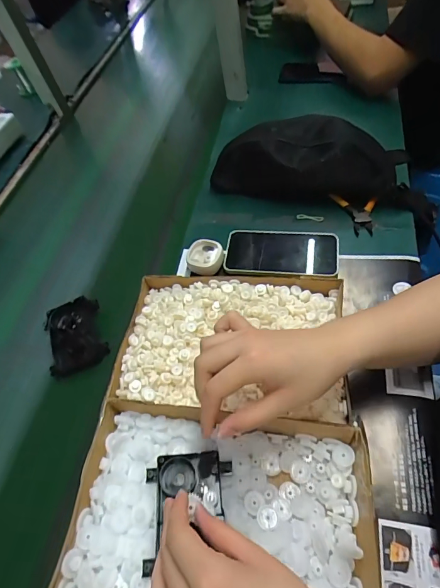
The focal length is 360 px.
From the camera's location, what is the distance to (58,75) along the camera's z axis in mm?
1211

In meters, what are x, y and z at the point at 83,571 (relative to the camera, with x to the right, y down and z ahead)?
(-0.121, 0.247, 0.322)

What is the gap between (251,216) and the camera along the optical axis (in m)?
0.58

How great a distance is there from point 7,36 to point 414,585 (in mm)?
987

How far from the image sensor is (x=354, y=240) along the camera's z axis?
0.52 metres

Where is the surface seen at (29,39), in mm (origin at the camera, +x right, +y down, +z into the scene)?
(-351, -468, 665)

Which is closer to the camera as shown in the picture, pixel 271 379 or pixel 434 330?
pixel 271 379

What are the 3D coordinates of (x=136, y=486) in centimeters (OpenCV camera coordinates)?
(-8.2, 18.7, 35.2)

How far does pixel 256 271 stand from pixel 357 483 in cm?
27.9

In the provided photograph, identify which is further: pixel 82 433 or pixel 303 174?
pixel 82 433

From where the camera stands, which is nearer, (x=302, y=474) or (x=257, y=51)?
(x=302, y=474)

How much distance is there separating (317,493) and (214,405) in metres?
0.15

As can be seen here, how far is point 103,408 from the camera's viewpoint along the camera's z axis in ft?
1.26

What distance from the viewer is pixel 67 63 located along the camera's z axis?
1.17 meters

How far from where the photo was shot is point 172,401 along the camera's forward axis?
1.323ft

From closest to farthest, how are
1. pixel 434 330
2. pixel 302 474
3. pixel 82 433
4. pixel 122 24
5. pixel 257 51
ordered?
1. pixel 434 330
2. pixel 302 474
3. pixel 82 433
4. pixel 257 51
5. pixel 122 24

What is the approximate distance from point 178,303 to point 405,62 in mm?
585

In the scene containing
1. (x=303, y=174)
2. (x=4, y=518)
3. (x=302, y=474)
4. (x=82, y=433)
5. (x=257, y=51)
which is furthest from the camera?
(x=257, y=51)

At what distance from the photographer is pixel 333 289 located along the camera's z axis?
0.44 metres

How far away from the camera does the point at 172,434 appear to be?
1.262ft

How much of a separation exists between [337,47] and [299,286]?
22.95 inches

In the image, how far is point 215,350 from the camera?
31.9 centimetres

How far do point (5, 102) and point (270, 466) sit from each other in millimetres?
936
